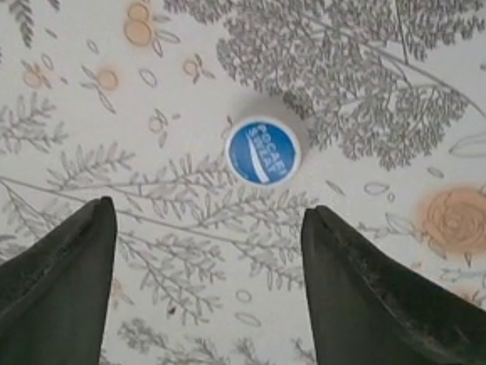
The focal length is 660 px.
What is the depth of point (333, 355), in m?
0.11
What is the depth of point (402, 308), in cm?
8.6
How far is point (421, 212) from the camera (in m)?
0.25
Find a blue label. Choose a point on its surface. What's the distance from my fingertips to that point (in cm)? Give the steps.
Where the fingertips would meet: at (204, 213), depth ≈ 14.9 cm
Blue label: at (263, 155), depth ≈ 24.1 cm
Forward = object depth - fingertip depth = 24.1 - 14.9 = 9.2 cm
Right of the fingertips ≈ 2.0 cm
Down from the fingertips ≈ -0.9 cm
Total distance = sqrt(forward^2 + right^2 + down^2) = sqrt(9.2^2 + 2.0^2 + (-0.9)^2) = 9.5 cm
